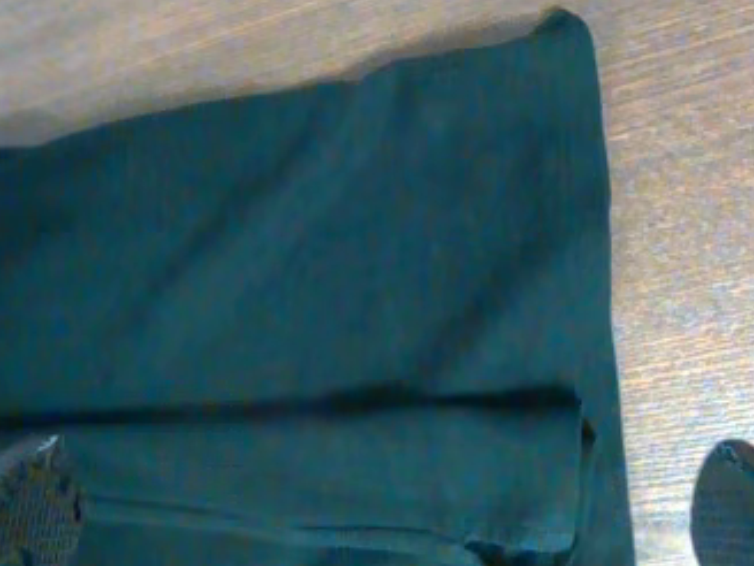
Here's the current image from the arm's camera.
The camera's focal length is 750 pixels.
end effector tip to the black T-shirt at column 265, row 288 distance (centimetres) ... 26.4
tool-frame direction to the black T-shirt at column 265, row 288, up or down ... down
